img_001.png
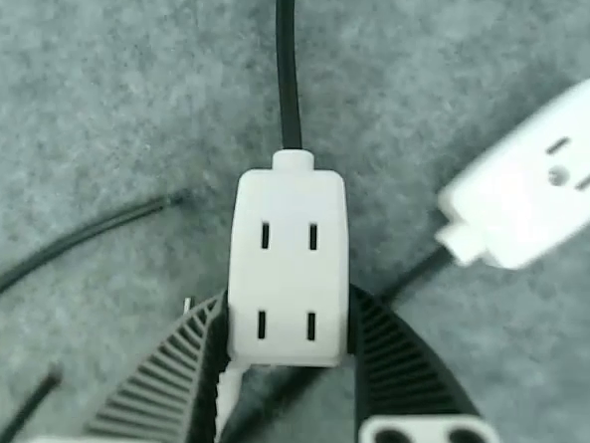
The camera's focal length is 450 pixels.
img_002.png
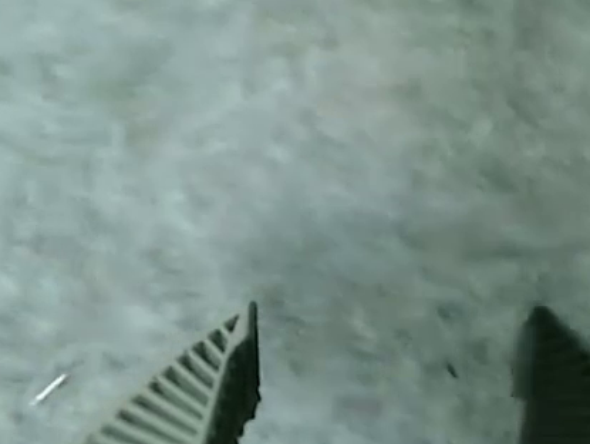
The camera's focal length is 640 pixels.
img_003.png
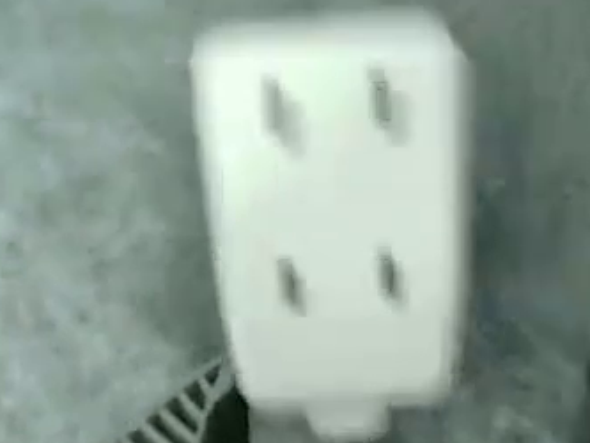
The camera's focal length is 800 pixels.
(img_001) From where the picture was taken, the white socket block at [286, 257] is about 0.111m away.
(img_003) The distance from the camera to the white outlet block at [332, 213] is 0.095m.
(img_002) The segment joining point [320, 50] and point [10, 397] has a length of 0.102m.
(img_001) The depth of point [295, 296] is 0.109m.
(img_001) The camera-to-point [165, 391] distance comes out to 0.084m.
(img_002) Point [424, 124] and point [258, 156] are 0.038m apart.
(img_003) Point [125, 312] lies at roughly 0.120m from the camera.
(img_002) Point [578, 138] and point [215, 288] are 0.088m apart.
